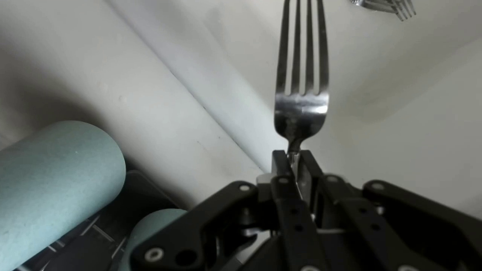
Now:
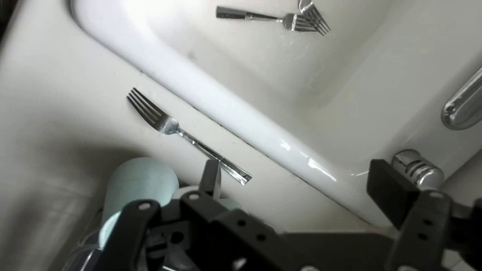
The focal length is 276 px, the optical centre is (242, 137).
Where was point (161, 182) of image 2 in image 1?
[74, 168]
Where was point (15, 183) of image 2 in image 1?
out of view
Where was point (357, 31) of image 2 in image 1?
[456, 27]
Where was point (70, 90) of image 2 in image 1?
[14, 10]
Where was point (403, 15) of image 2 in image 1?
out of view
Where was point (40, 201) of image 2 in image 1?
out of view
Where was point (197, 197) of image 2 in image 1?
on the gripper
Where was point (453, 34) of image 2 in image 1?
out of view
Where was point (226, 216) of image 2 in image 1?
on the gripper
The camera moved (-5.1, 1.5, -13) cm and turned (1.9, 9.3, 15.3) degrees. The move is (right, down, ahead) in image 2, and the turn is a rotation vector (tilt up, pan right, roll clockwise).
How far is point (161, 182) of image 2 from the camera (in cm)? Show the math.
Same point in image 1: (74, 168)
Lens distortion: small
With the camera's turn undone = (74, 168) rotated by (-1.9, -9.3, -15.3) degrees = (22, 237)
Shift in x = 22 - 161 = -139 px
Pixels from centre = 22 - 242 = -220 px
Depth = (focal length · move right - pixels from centre · move ahead) / shift = (276 · (-5.1) - (-220) · (-13)) / (-139) = (-1407.6 - 2860) / (-139) = -4267.6 / (-139) = 30.7 cm
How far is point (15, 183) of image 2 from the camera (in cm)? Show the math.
Same point in image 1: out of view, so can't triangulate
Depth ≈ 38.7 cm
